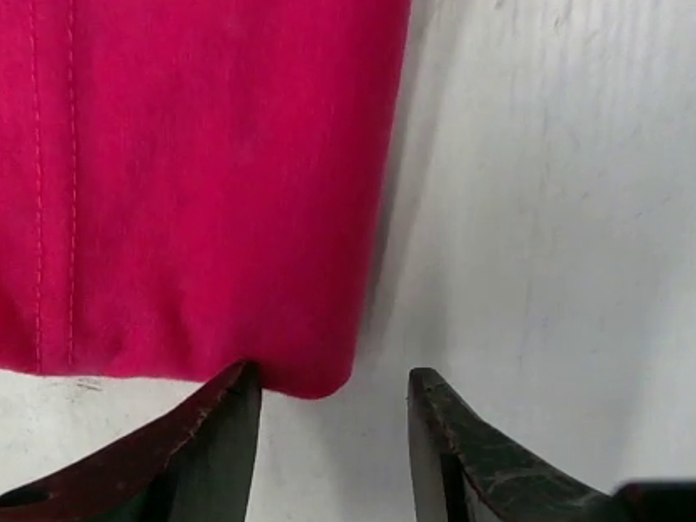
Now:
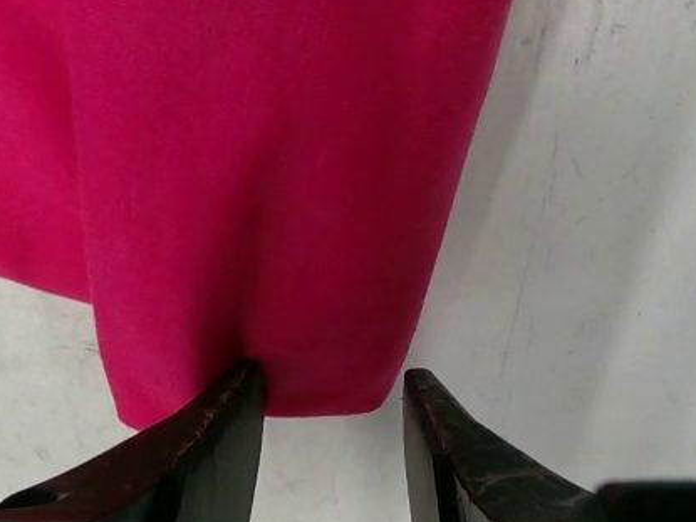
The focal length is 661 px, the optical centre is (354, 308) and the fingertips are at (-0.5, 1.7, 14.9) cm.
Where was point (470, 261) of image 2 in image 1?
[470, 254]
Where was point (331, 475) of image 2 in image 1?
[339, 519]
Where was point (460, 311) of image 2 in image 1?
[467, 315]
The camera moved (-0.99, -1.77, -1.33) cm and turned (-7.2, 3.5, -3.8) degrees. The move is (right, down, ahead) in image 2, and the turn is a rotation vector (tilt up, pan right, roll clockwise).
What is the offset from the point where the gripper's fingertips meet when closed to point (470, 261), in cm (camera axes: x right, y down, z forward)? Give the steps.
Match in image 1: (470, 254)
Lens distortion: small
Corrected for the turn = (470, 254) rotated by (7.2, -3.5, 3.8) degrees = (437, 177)
Parallax in y = 177 − 261 = -84 px
Pixels from centre = 177 − 308 = -131 px
Depth = (focal length × move down − pixels from centre × move ahead) / parallax = (661 × (-1.77) − (-131) × (-1.33)) / (-84) = (-1169.97 − 174.23) / (-84) = -1344.2 / (-84) = 16.0 cm
Right of the camera = (x − centre x) × depth / focal length = (470 − 354) × 16.0 / 661 = 2.8 cm
Down from the camera = (y − centre y) × depth / focal length = (261 − 308) × 16.0 / 661 = -1.1 cm
From the fingertips = (right, down, depth) − fingertips = (2.8, -1.1, 16.0) − (-0.5, 1.7, 14.9) = (3.3, -2.8, 1.1) cm
Between the fingers? no
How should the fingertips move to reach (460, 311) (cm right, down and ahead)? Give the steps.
Match in image 1: (467, 315)
Lens distortion: small
Corrected for the turn = (467, 315) rotated by (7.2, -3.5, 3.8) degrees = (428, 238)
Parallax in y = 238 − 311 = -73 px
Pixels from centre = 238 − 308 = -70 px
Depth = (focal length × move down − pixels from centre × move ahead) / parallax = (661 × (-1.77) − (-70) × (-1.33)) / (-73) = (-1169.97 − 93.1) / (-73) = -1263.07 / (-73) = 17.3 cm
Right of the camera = (x − centre x) × depth / focal length = (460 − 354) × 17.3 / 661 = 2.8 cm
Down from the camera = (y − centre y) × depth / focal length = (311 − 308) × 17.3 / 661 = 0.1 cm
From the fingertips = (right, down, depth) − fingertips = (2.8, 0.1, 17.3) − (-0.5, 1.7, 14.9) = (3.3, -1.6, 2.4) cm
Between the fingers? no
